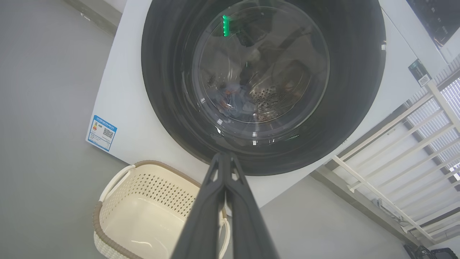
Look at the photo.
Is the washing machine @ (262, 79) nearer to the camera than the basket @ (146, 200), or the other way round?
washing machine
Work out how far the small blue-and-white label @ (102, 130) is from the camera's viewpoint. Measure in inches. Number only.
19.1
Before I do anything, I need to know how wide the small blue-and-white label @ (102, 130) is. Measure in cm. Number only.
7.1
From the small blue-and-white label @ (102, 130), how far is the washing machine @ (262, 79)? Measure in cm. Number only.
46.1
